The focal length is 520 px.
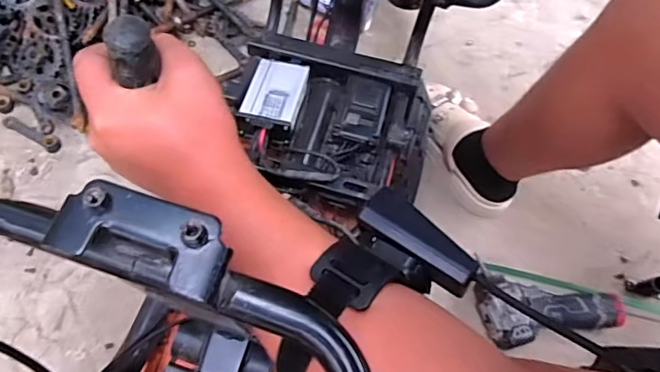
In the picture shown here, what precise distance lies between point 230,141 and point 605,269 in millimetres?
826

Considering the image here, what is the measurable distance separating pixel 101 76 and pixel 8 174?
0.701m

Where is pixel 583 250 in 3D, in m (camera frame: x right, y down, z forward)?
(0.419, 0.105, 0.946)

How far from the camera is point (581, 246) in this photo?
0.947 meters

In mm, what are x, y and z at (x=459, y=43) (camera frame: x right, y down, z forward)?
(265, -299, 1112)

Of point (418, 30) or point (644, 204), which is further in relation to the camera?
point (644, 204)

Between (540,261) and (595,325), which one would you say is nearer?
(595,325)

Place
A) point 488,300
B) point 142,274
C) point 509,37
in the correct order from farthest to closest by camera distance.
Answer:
point 509,37 > point 488,300 > point 142,274

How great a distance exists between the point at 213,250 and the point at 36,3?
93.3cm

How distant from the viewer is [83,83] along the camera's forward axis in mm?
290

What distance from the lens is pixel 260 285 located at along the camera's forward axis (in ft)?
0.698

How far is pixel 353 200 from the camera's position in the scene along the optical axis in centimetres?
59.8

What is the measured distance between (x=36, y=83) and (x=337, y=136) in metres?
0.607

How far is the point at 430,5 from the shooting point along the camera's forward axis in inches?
25.00

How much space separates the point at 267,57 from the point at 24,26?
53.8 centimetres

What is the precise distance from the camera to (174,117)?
0.966 feet

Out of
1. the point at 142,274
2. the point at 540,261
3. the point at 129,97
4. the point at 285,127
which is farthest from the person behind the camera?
the point at 540,261

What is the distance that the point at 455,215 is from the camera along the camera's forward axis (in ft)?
3.053

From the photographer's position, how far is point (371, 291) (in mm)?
255

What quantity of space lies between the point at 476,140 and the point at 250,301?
29.41 inches

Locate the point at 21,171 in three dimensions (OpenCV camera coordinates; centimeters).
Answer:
(-53.6, -2.3, 84.8)

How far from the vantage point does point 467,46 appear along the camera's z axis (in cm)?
111.0

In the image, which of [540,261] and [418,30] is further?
[540,261]
